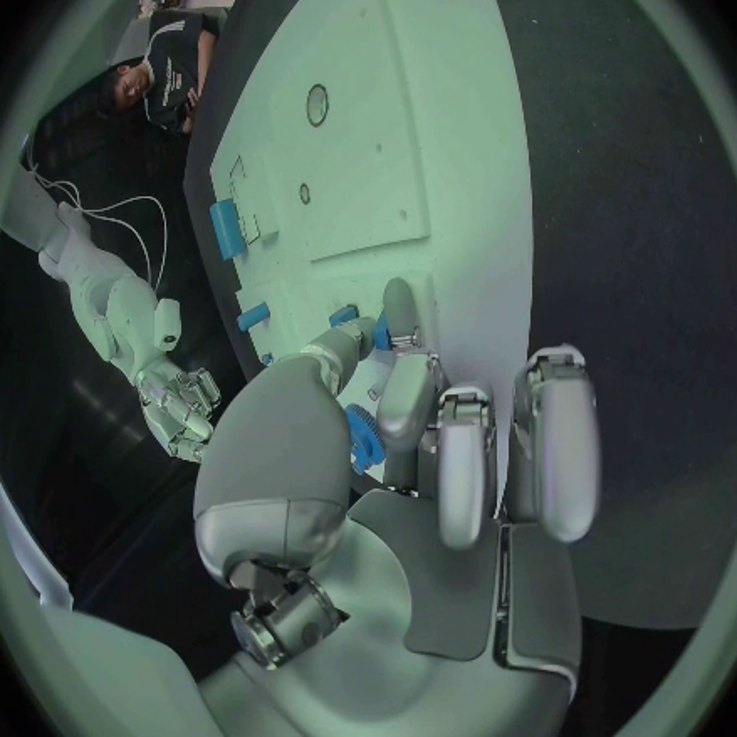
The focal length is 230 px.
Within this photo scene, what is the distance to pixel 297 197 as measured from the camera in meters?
0.152

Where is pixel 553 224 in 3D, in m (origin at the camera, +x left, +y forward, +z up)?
(-0.077, 0.069, 0.048)

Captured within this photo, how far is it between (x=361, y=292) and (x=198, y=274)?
1141mm

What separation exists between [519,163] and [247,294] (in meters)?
0.329

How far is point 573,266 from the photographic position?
0.230ft

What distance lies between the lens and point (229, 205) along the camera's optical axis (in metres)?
0.228

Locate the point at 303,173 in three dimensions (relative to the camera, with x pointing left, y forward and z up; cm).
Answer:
(4.8, 13.8, 11.1)

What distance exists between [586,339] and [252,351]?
20.85 inches

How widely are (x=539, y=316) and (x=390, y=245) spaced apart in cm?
8.8

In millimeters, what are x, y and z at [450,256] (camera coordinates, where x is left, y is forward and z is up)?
(-42, 107, 46)

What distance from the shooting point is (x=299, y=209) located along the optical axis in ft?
0.512

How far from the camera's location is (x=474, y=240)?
0.096 m

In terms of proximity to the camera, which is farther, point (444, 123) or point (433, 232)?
point (433, 232)

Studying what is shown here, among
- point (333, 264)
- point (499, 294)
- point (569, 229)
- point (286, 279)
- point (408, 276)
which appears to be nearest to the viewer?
point (569, 229)

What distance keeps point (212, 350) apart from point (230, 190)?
3.311 feet

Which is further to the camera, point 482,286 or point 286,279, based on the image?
point 286,279

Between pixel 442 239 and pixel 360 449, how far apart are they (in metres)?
0.178

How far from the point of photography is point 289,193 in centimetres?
15.8

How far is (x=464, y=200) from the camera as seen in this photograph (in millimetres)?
90

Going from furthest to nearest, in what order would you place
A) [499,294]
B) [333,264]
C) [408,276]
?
[333,264] → [408,276] → [499,294]

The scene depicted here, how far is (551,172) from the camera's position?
0.060 meters

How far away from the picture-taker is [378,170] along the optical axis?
103 mm

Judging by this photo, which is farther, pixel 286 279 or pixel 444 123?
pixel 286 279
